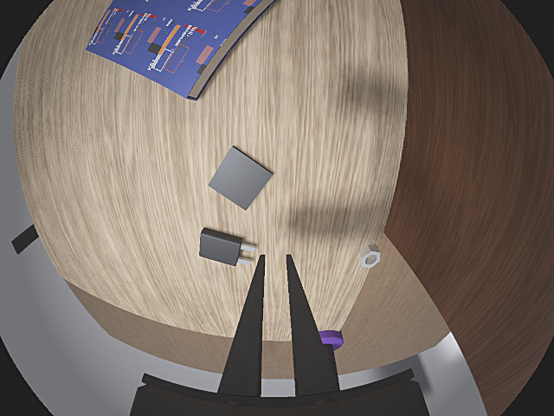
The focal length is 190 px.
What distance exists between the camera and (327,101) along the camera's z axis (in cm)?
15.2

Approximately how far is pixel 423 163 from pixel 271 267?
0.585 meters

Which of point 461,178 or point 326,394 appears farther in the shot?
point 461,178

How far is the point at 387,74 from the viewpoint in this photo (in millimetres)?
134

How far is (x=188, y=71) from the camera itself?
119 millimetres

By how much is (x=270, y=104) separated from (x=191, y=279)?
254 mm

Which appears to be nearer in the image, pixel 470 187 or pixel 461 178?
pixel 470 187

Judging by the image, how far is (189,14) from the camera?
9.2 cm

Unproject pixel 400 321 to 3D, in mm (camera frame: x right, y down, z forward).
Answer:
(1678, 1537, 1877)

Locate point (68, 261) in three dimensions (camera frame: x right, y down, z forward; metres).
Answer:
(-0.571, 0.146, 0.276)

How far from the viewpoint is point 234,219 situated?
206mm

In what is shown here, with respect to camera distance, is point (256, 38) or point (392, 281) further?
point (392, 281)

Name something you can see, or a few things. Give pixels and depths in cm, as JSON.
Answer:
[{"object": "nut", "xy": [370, 259], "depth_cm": 22.2}, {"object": "book", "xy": [177, 41], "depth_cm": 10.5}, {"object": "plug", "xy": [222, 247], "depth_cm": 20.6}, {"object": "tile", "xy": [240, 178], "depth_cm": 17.9}]

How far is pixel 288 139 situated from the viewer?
169 mm

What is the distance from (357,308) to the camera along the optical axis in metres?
1.662

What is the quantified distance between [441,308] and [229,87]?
2.198 feet

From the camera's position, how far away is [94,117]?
0.481 ft

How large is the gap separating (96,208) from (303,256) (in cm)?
32.4
